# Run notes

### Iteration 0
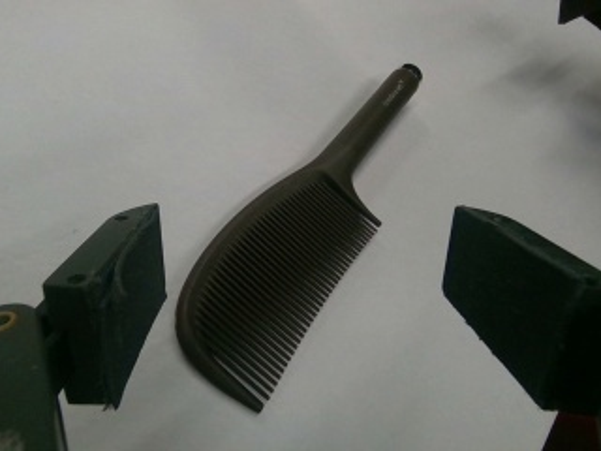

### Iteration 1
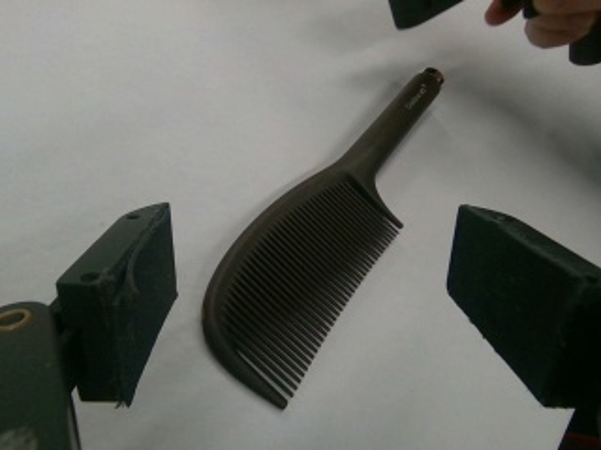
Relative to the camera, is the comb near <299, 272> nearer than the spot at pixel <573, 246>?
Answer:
yes
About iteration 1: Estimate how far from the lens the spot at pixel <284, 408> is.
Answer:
~14.2 centimetres
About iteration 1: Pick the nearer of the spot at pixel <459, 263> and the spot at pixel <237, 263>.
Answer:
the spot at pixel <459, 263>
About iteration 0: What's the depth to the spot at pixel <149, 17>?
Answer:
~22.0 centimetres
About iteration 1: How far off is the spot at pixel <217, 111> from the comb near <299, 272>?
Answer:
~9.2 centimetres
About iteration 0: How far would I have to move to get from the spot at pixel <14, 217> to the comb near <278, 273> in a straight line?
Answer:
~10.3 centimetres
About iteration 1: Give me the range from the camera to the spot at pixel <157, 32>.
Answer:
~20.8 centimetres
